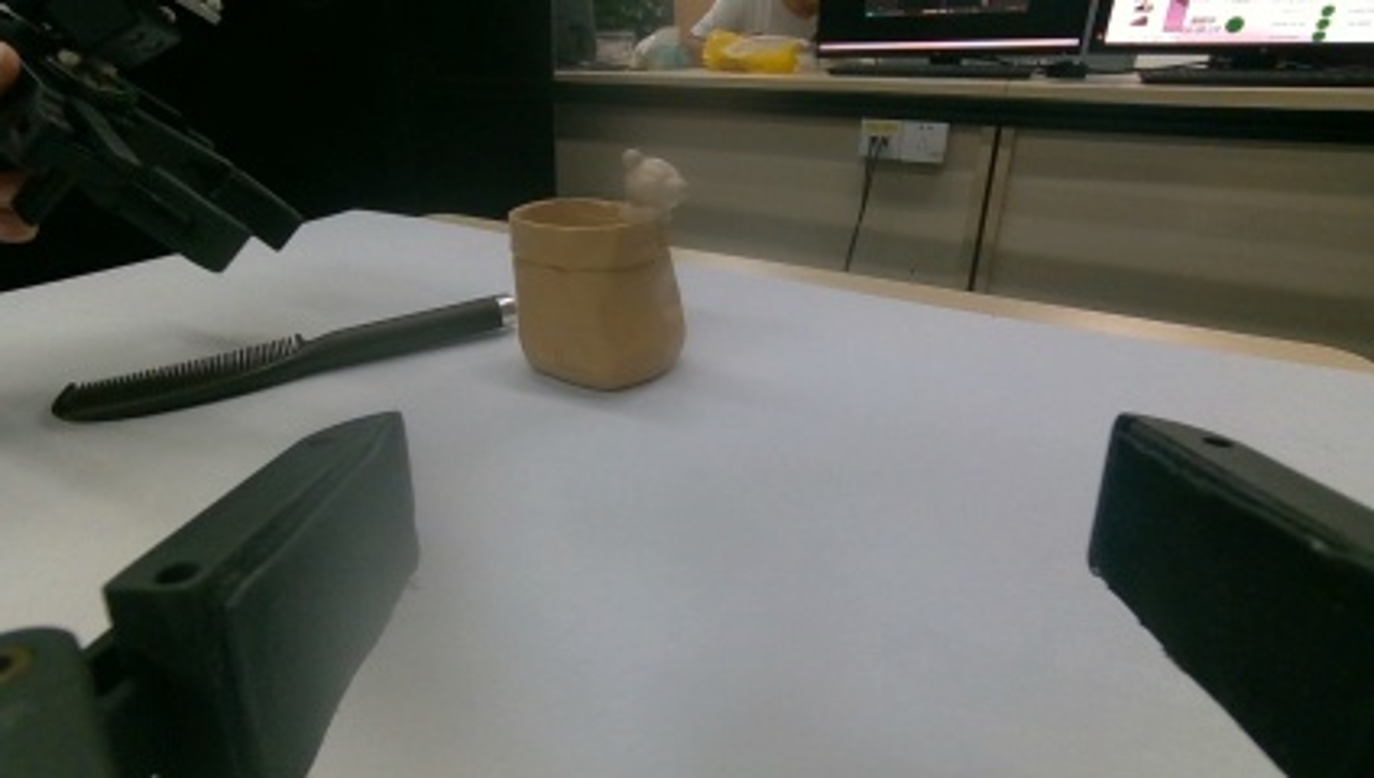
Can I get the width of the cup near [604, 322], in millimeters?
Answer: I'd put it at 77 mm.
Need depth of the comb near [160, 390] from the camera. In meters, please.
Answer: Around 0.324 m.
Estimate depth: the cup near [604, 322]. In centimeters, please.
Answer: The depth is 32.3 cm.
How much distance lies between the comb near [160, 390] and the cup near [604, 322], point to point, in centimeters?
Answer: Roughly 20.8 cm.
